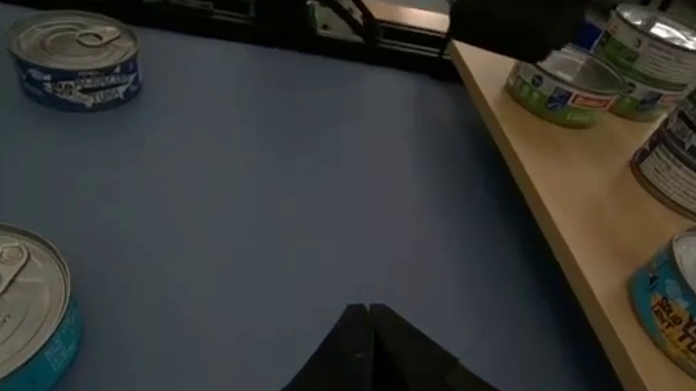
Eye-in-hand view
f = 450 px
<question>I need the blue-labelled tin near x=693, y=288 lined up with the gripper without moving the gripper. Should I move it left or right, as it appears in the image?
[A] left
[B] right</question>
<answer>A</answer>
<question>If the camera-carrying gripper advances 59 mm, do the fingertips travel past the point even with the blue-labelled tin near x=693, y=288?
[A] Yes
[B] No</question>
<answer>B</answer>
